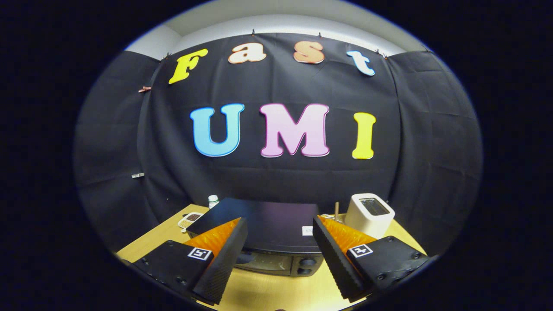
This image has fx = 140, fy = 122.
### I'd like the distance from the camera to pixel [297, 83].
around 66.6 cm

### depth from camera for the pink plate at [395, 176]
not visible

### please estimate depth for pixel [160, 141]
around 66.4 cm

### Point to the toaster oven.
[263, 226]

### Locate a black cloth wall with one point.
[276, 181]

